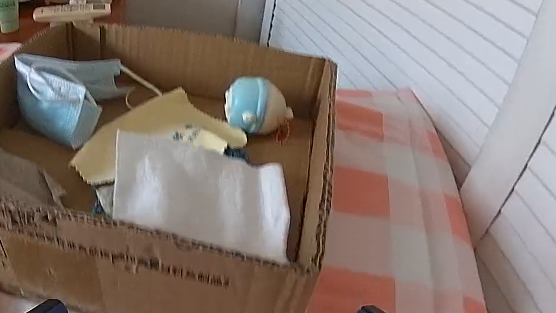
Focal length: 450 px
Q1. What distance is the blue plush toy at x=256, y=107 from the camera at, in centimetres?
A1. 33.6 cm.

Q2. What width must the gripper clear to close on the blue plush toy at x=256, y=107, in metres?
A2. 0.049 m.

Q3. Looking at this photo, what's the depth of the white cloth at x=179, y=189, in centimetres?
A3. 26.3 cm.

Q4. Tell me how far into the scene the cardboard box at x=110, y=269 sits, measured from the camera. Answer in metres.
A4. 0.203 m.

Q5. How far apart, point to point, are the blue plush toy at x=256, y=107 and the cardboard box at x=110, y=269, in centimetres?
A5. 18.8 cm.

